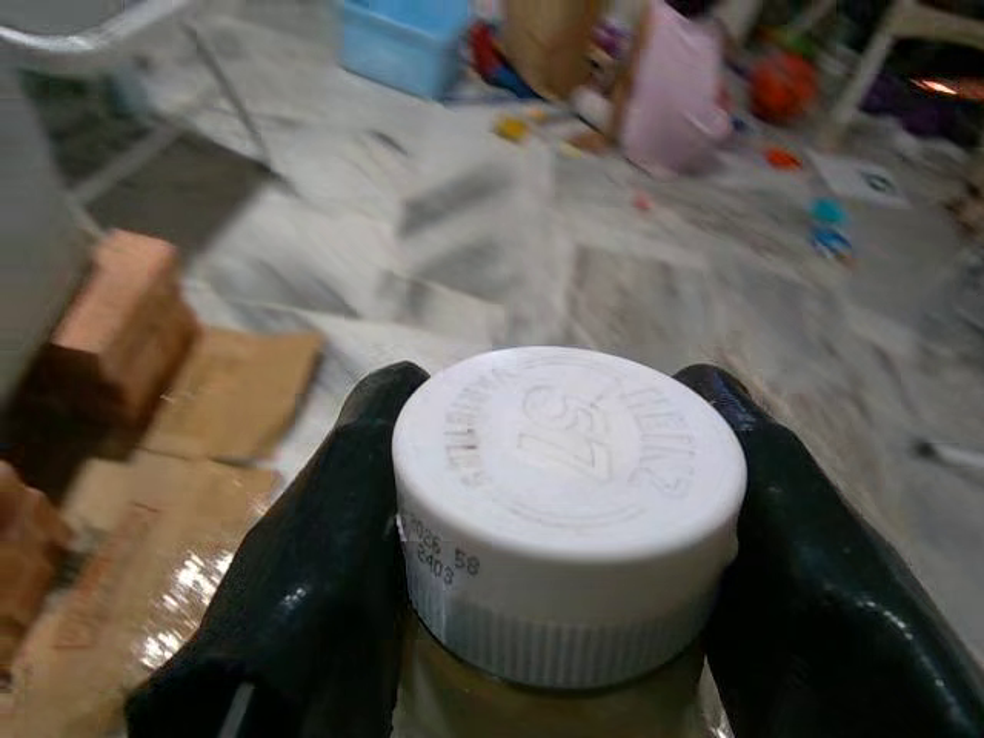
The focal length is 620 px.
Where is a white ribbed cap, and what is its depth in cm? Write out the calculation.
Location: (571, 506)
Edges: (398, 518), (737, 518)
Apparent span = 737 - 398 = 339 px
Actual span ≈ 3.3 cm
Distance = focal length · actual span / apparent span = 620 · 3.3 / 339 = 6.0 cm
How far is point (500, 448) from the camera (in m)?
0.06
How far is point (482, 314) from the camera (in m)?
1.11
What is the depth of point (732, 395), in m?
0.08
